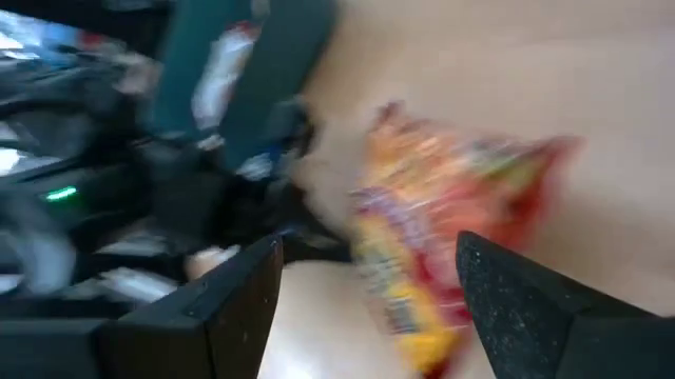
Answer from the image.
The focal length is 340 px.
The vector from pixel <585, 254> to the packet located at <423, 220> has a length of 70 millimeters.
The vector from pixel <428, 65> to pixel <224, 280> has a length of 214 millimeters.
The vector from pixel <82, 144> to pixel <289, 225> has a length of 157 millimeters.
